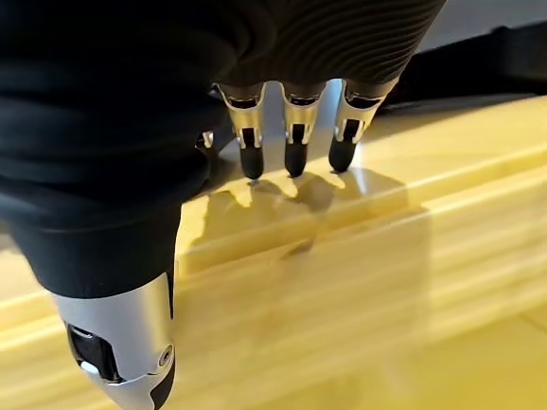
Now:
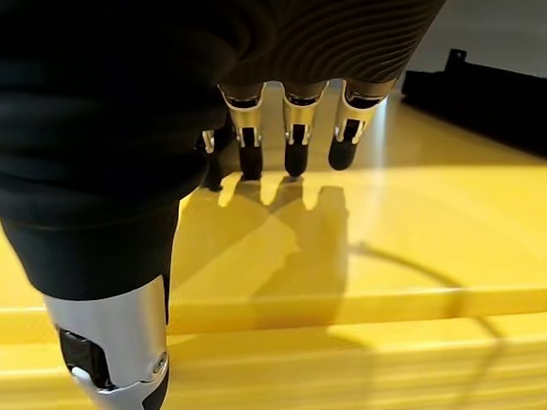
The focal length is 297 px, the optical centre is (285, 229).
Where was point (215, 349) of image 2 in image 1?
[225, 330]
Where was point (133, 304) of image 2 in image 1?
on the gripper
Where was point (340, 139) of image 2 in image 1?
on the gripper
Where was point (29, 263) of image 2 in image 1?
on the gripper
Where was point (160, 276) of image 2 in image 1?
on the gripper
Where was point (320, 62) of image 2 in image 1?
on the gripper
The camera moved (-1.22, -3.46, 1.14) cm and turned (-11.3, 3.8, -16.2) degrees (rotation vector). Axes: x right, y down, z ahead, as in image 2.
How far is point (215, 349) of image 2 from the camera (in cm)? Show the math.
In image 1: (225, 330)
Lens distortion: small
With the camera's turn undone = (225, 330) rotated by (11.3, -3.8, 16.2) degrees = (190, 247)
Parallax in y = 247 - 349 = -102 px
Pixels from centre = 247 - 229 = 18 px
Depth = (focal length * move down - pixels from centre * move ahead) / parallax = (297 * (-3.46) - 18 * 1.14) / (-102) = (-1027.62 - 20.52) / (-102) = -1048.14 / (-102) = 10.3 cm
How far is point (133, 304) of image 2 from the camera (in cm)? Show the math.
In image 1: it moves with the camera, so can't triangulate
Depth by eye: about 6.5 cm
